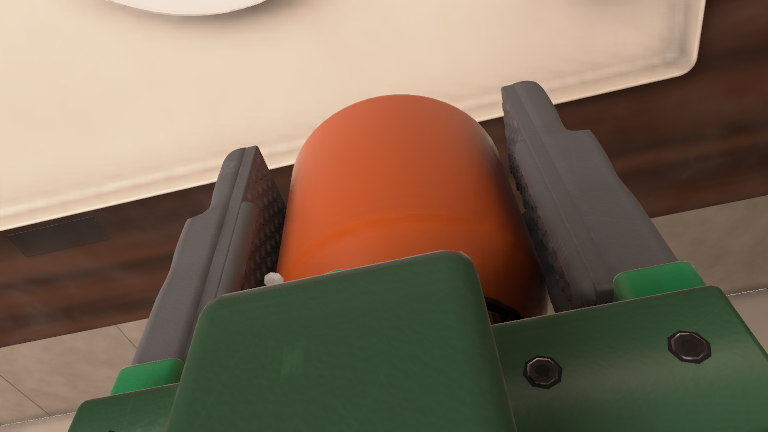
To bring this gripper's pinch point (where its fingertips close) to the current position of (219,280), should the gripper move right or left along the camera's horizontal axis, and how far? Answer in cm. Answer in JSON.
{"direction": "left", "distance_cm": 3.6}

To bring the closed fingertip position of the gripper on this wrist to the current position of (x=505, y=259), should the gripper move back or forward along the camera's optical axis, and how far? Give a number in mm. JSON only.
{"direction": "back", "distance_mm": 49}

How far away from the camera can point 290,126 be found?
14.20 inches

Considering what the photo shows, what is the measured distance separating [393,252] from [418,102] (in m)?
0.06

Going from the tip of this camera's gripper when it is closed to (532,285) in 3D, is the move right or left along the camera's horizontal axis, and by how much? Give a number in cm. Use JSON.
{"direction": "right", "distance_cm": 3.1}

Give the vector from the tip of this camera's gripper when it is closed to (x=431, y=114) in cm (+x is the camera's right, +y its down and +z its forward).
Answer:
(1.2, -0.9, -1.9)

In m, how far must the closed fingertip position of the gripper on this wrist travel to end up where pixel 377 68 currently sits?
0.20

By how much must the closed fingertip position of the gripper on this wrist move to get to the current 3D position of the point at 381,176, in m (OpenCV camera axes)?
(-0.001, 0.009, -0.041)

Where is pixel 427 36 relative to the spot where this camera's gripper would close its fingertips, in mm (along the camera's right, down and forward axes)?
(26, -92, 168)

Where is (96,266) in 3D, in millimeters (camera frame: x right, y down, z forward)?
(-240, 42, 440)

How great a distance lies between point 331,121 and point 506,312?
7.4cm

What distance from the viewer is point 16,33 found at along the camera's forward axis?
313 mm

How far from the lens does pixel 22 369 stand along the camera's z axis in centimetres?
174.8

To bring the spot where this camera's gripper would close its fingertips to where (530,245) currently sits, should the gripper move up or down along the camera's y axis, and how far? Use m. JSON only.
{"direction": "down", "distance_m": 0.024}

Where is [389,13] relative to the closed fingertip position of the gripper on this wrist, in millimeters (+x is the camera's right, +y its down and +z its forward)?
(2, -103, 158)

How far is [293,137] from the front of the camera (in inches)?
14.42

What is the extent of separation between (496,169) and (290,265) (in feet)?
0.19

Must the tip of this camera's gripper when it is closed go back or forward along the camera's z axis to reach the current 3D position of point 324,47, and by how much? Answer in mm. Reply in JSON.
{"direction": "forward", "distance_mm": 169}

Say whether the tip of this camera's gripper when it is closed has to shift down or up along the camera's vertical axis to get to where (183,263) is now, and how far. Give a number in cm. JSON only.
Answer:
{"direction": "down", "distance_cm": 2.8}

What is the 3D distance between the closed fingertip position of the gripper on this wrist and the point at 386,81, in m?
0.20
